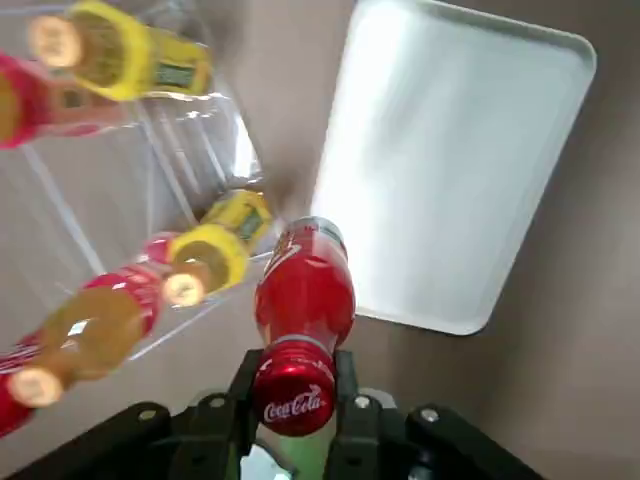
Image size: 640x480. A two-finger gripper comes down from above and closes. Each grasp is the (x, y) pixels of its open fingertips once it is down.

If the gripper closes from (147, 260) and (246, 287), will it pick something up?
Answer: Yes

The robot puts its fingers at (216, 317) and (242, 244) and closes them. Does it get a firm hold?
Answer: No

